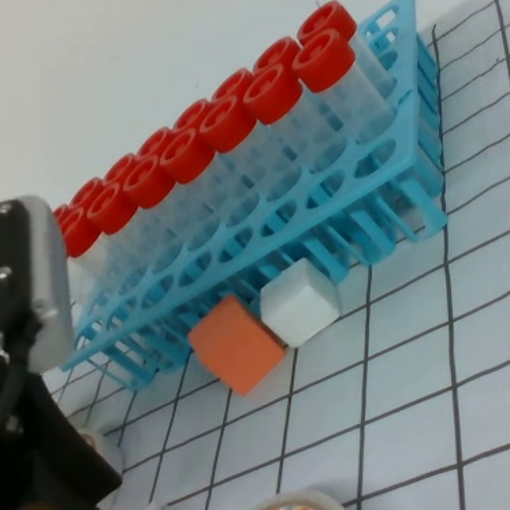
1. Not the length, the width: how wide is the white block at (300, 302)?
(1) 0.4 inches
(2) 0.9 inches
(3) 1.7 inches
(3) 1.7 inches
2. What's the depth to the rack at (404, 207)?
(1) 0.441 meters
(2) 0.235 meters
(1) 0.441 meters
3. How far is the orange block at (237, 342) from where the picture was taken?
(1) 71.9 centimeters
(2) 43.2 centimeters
(2) 43.2 centimeters
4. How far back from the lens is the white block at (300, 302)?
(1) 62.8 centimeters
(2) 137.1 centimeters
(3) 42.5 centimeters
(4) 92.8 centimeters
(3) 42.5 centimeters
